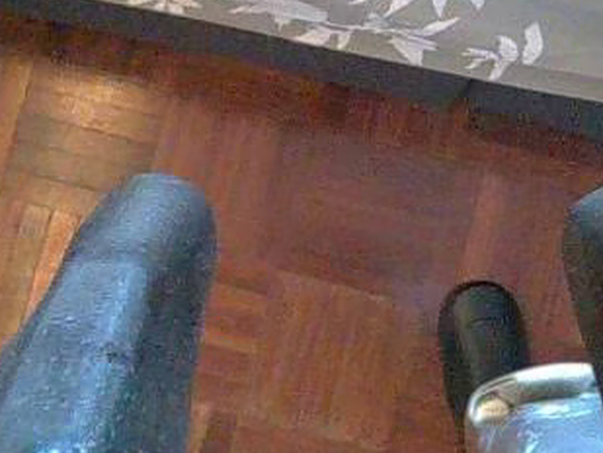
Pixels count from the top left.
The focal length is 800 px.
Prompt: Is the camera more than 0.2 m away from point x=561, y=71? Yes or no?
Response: yes

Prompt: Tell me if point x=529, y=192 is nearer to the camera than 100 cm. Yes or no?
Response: yes

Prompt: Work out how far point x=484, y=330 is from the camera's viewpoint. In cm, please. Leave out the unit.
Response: 64.0

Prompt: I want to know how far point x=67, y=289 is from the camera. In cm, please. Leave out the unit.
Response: 7.2

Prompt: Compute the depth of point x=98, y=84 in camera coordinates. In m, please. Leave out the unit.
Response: 0.705

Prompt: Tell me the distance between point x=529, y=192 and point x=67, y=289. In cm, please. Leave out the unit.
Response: 64.3

